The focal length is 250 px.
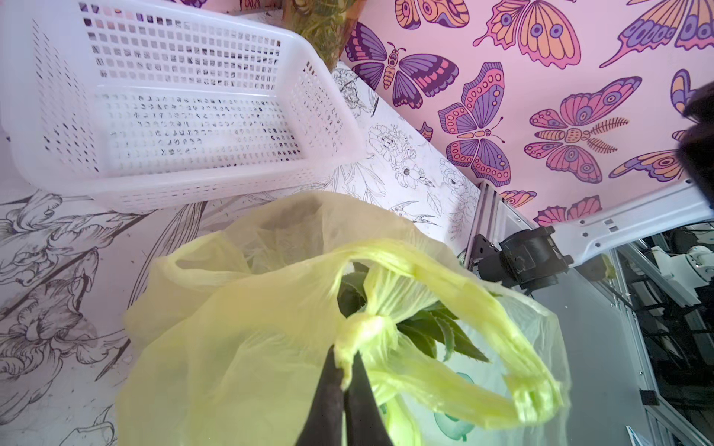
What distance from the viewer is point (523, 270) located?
0.408m

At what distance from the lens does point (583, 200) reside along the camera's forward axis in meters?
0.610

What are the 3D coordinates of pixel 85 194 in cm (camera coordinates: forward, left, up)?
(19.4, 20.1, 1.8)

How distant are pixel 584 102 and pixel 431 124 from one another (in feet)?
1.013

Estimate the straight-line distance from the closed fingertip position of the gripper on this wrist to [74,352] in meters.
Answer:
0.282

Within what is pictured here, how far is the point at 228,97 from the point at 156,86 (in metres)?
0.100

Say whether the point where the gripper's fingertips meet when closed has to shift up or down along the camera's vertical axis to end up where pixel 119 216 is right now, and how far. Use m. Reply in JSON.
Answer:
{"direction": "up", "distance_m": 0.053}

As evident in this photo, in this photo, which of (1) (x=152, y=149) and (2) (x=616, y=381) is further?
(2) (x=616, y=381)

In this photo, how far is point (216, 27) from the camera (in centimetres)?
36.4

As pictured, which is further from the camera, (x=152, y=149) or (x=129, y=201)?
(x=152, y=149)

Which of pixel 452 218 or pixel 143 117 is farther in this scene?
pixel 452 218

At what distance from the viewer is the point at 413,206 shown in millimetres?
528

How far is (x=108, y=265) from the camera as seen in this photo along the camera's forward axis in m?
0.262

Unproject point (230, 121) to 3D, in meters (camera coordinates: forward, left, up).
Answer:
(0.414, 0.190, 0.150)

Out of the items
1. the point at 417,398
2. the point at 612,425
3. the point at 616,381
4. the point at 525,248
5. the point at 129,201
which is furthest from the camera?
the point at 616,381

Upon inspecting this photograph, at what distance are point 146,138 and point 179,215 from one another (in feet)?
0.385

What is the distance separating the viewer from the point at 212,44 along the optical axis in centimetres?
37.6

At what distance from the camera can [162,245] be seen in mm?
292

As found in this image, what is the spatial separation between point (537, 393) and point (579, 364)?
0.665 metres

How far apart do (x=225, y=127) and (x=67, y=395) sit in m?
0.342

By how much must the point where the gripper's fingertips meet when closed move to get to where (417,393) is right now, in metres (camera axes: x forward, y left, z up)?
(0.005, -0.029, -0.015)

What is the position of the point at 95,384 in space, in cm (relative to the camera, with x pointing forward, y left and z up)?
(22.1, 22.1, -13.8)

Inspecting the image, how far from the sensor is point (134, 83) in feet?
1.178

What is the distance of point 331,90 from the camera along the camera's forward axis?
0.406m

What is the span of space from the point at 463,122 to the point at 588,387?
604 mm

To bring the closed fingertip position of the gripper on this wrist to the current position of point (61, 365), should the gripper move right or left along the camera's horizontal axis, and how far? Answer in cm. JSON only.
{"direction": "left", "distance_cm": 24.7}

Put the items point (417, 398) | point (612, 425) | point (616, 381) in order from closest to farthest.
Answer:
1. point (417, 398)
2. point (612, 425)
3. point (616, 381)
